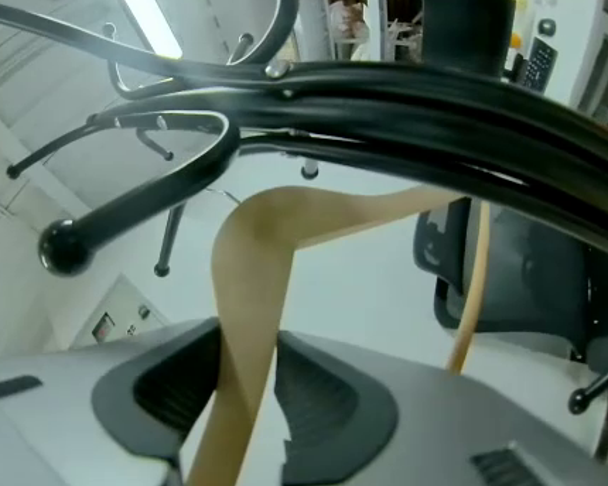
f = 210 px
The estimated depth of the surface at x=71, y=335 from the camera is 23.7 in.
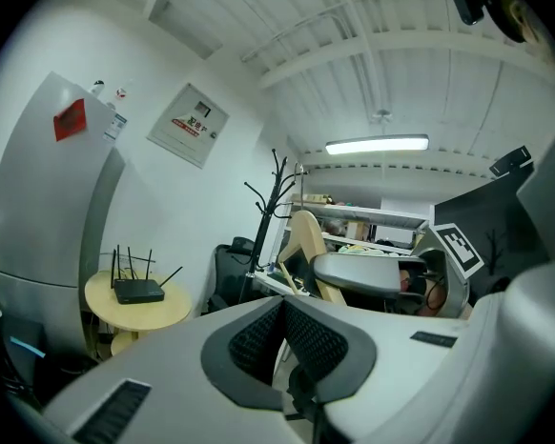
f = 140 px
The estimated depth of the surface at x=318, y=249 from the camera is 5.5 in.
